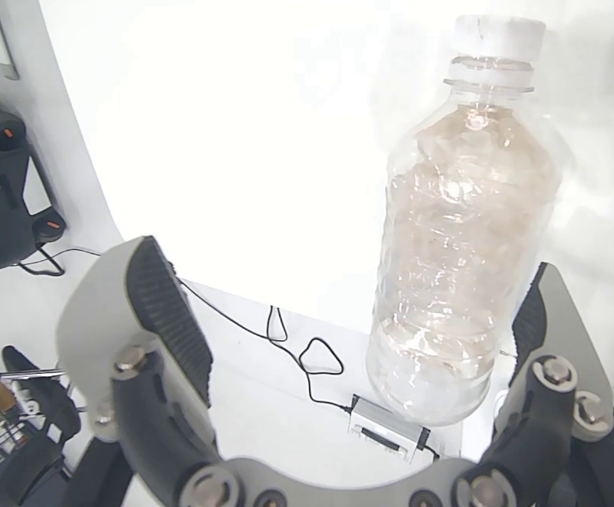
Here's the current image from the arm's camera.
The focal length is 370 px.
distance camera to the surface at (320, 48):
7.2 inches
depth at the surface at (57, 415):
66.2 inches
dist the surface at (57, 415) to the surface at (74, 167):
42.0 inches
Euclidean the surface at (320, 48)–the surface at (340, 131):
1.7 inches
point-to-point distance the surface at (338, 476)–the surface at (273, 234):
64.8 inches
the surface at (273, 234) camera distance:
10.4 inches
